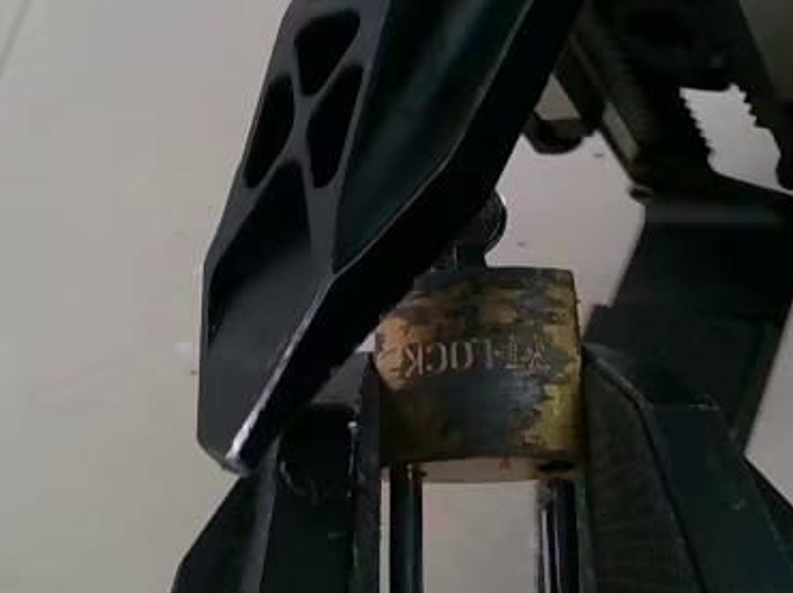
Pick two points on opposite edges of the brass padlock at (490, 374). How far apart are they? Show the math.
Physical span: about 2.2 cm
Endpoints: (380, 374), (579, 374)
Apparent span = 579 - 380 = 199 px
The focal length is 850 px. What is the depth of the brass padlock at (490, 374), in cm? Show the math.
Depth = focal length * physical span / apparent span = 850 * 2.2 / 199 = 9.4 cm
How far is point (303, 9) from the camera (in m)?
0.090
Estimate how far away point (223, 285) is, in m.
0.093
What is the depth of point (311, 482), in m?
0.070
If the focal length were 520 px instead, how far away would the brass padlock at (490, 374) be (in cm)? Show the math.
Depth = focal length * physical span / apparent span = 520 * 2.2 / 199 = 5.7 cm
